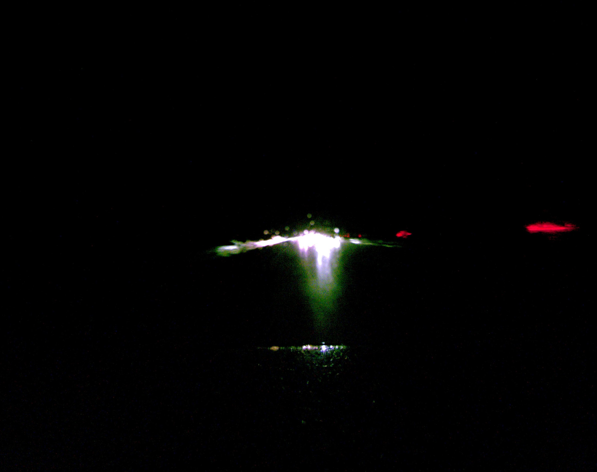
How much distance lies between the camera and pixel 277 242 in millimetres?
45138

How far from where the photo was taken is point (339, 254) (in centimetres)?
1767

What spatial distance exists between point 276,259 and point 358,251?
8597 mm

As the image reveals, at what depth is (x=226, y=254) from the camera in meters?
14.2

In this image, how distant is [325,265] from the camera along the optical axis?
11605mm

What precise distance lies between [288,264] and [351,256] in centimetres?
540

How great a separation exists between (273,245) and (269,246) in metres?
2.15

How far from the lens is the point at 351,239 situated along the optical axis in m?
48.3

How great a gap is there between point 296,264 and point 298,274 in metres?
3.20

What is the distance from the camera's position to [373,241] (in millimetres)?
32999

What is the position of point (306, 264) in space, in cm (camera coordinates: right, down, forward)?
(41, 154, 1257)

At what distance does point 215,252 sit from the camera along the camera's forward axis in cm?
1265

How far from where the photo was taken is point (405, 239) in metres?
22.6

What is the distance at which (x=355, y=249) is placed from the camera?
2285cm

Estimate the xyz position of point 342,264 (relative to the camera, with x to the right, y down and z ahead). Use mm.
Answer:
(2348, 1447, 11432)

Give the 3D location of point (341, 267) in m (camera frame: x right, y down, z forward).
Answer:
(2.12, 1.47, 10.61)

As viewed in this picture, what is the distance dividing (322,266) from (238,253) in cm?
817
